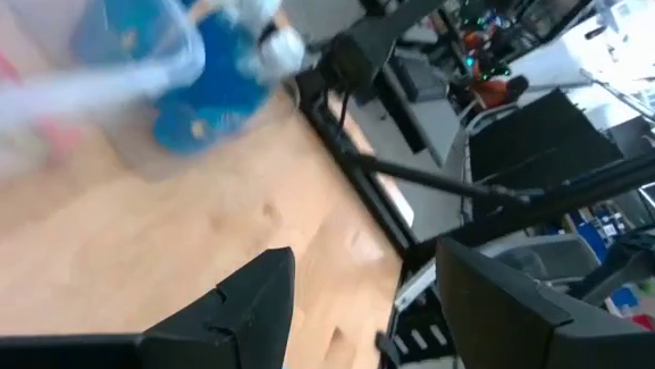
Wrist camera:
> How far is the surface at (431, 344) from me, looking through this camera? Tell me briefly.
About 73.3 cm.
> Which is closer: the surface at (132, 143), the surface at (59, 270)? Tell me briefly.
The surface at (59, 270) is in front.
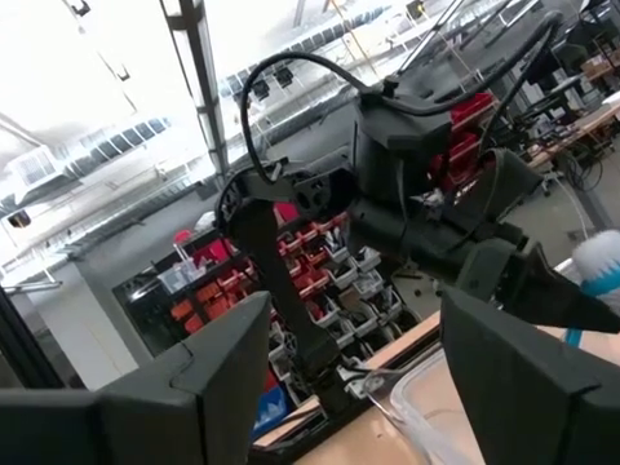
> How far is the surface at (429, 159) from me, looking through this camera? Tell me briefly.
About 30.5 cm.
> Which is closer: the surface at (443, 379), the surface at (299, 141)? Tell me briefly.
The surface at (443, 379) is in front.
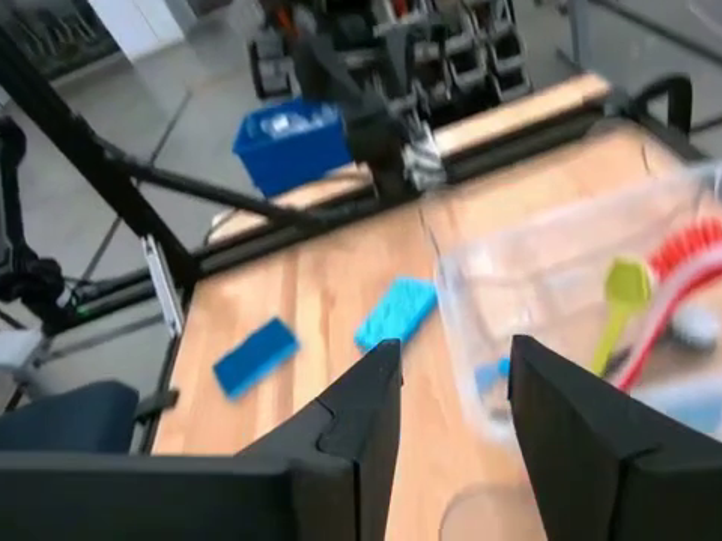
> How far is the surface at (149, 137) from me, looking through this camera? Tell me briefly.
About 408.6 cm.
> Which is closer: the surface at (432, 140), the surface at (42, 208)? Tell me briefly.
The surface at (432, 140) is in front.
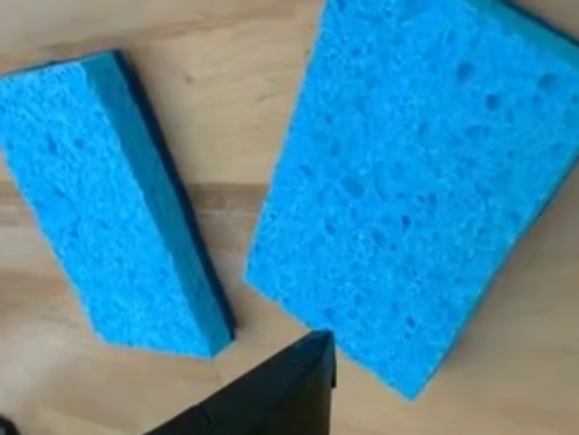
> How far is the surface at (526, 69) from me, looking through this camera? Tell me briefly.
About 10.5 cm.
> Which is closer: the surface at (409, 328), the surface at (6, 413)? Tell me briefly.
The surface at (409, 328) is in front.
